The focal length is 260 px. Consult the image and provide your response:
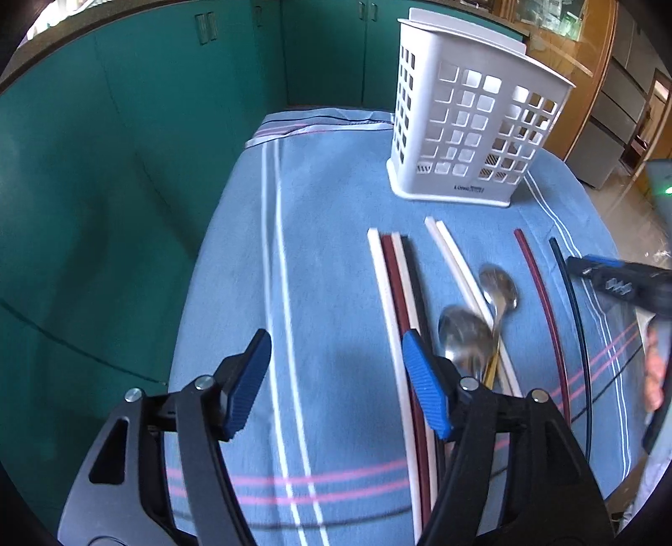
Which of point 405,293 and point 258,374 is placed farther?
point 405,293

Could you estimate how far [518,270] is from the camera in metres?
0.193

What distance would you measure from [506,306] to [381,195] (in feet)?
0.485

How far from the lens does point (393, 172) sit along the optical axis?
240 millimetres

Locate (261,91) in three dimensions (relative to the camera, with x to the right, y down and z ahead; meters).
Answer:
(-0.318, -0.747, 0.886)

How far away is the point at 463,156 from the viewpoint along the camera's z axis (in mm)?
187

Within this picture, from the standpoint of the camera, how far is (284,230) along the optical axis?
210 millimetres

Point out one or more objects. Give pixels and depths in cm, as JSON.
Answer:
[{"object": "white slotted utensil holder", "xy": [471, 126], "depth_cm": 15.9}]

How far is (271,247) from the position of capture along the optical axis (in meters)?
0.201

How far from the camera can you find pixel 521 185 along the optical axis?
0.824 feet

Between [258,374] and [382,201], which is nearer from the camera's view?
[258,374]

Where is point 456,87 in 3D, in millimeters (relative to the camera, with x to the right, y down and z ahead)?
(83, -124, 132)

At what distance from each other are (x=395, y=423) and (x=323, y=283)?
10.9cm

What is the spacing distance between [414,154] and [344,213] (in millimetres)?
79

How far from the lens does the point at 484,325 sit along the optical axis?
0.509 feet

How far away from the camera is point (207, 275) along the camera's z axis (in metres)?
0.187

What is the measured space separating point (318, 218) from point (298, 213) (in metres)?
0.019

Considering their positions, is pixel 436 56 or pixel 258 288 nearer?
pixel 436 56
